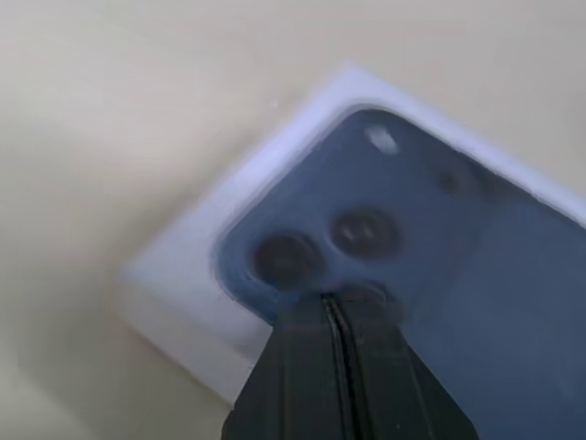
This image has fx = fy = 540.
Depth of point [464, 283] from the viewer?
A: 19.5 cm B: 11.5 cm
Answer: B
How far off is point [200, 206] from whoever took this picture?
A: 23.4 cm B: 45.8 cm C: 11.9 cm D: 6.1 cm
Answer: C
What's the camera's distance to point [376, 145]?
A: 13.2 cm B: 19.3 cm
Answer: A
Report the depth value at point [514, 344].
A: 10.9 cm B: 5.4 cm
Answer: A
